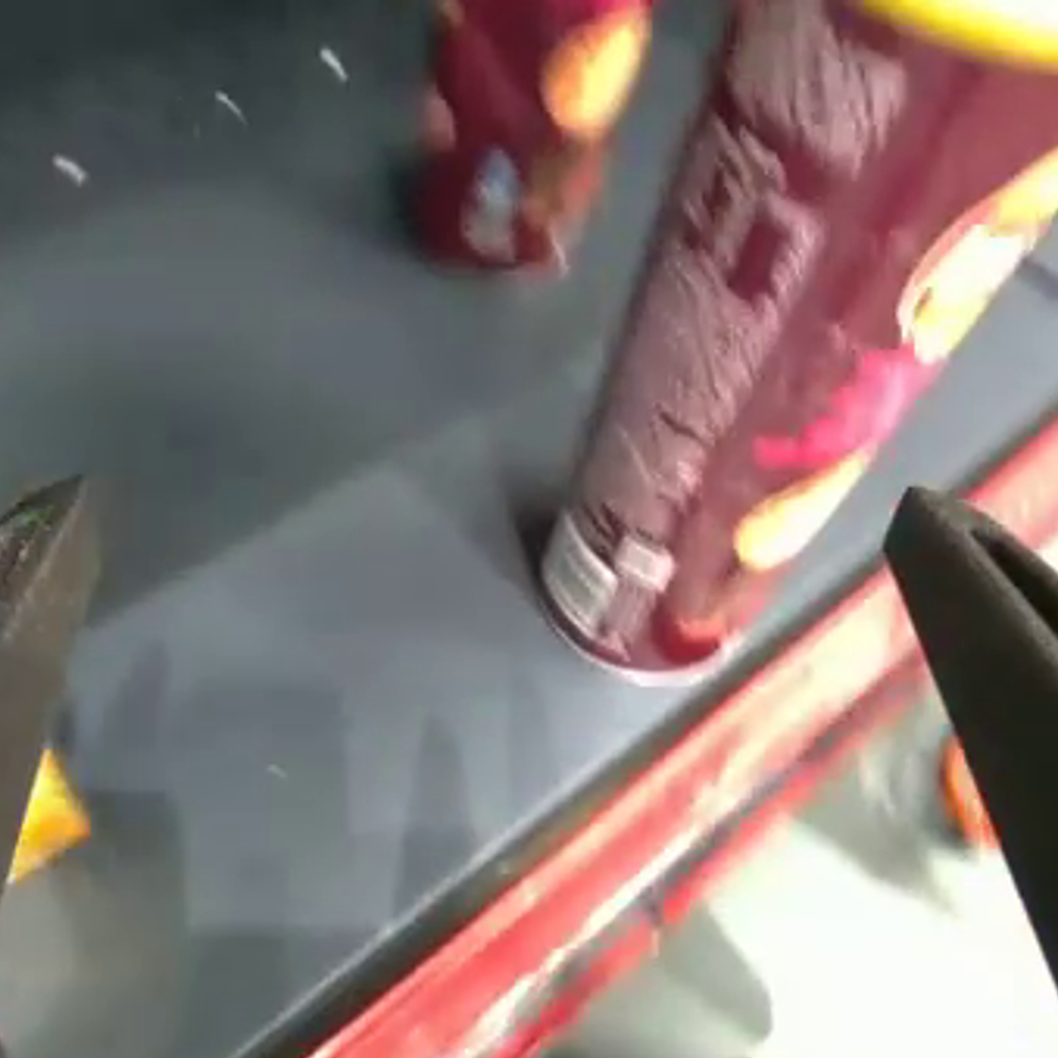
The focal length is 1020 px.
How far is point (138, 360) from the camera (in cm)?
34.0
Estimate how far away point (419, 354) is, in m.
0.355
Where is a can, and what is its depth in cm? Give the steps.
Position in the image: (535, 60)
Edge pixels: (426, 120), (603, 139)
Span in pixels = sqrt((603 - 426)**2 + (139 - 120)**2) = 178 px
Real span ~ 6.0 cm
Distance = focal length * real span / span in pixels = 1020 * 6.0 / 178 = 34.4 cm
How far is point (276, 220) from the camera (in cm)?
38.3
